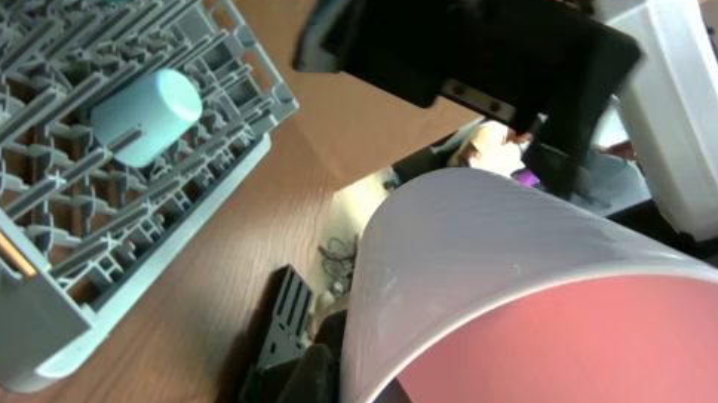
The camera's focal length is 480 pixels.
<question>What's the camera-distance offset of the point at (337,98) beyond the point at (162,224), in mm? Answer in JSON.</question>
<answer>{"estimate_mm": 419}</answer>
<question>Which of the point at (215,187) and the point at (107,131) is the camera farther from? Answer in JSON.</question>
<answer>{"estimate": "point at (215,187)"}</answer>
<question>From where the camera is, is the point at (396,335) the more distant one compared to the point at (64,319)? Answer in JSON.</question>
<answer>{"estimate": false}</answer>
